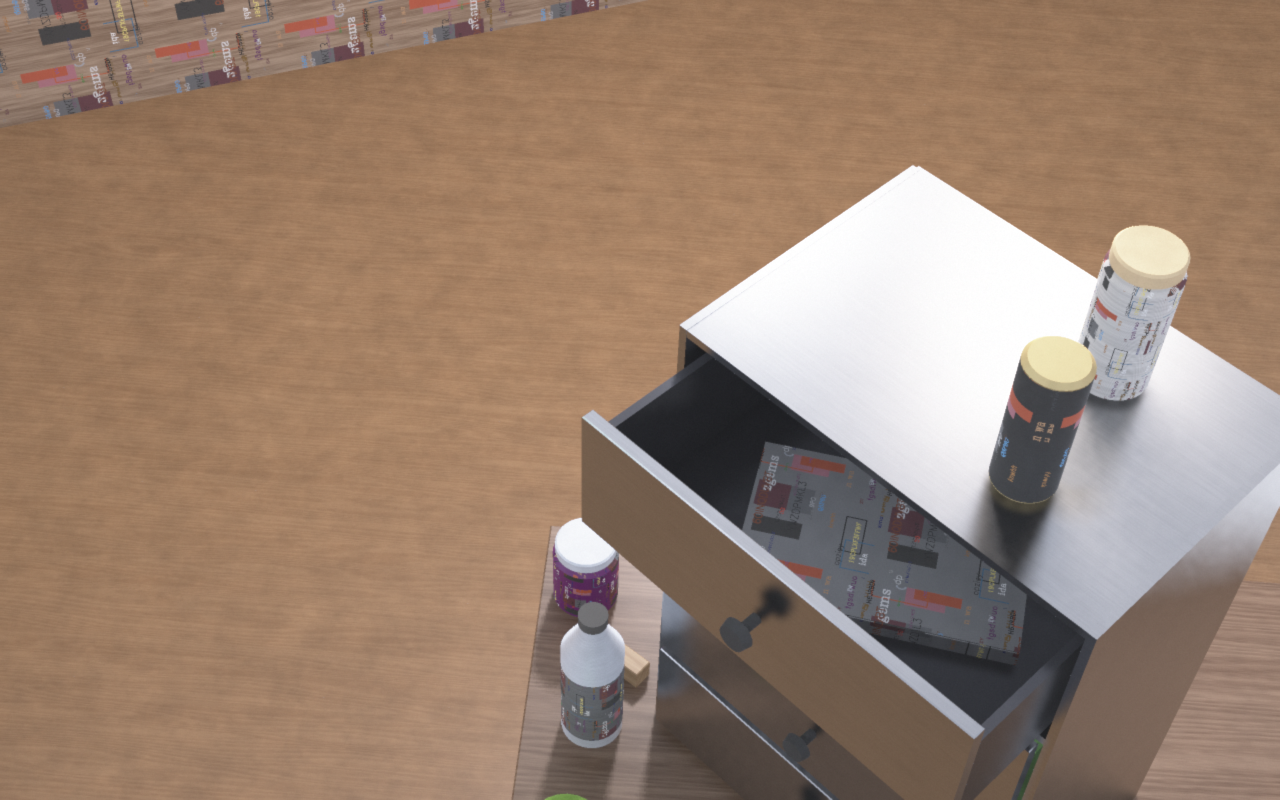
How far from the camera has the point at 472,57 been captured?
156.32 inches

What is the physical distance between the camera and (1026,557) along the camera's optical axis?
1.247m

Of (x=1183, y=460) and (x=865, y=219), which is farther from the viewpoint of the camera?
(x=865, y=219)

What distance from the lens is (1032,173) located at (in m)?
3.750

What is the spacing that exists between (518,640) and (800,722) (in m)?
1.385

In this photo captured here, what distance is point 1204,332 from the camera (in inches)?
135.45

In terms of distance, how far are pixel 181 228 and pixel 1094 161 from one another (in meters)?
1.979

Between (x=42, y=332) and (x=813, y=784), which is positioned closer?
(x=813, y=784)

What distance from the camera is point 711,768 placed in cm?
177.9

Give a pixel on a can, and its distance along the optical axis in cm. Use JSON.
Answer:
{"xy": [1041, 418], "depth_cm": 120.6}

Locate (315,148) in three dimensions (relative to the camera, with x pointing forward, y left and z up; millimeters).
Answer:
(3742, 709, 550)

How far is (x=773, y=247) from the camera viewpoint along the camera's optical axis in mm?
3572

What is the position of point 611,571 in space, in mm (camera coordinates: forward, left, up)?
(1864, 31, -187)

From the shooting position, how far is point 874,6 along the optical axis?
414.5 centimetres

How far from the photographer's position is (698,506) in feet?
4.209

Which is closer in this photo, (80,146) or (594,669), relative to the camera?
(594,669)

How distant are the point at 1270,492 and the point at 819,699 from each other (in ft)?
1.308

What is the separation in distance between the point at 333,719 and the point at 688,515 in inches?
65.21
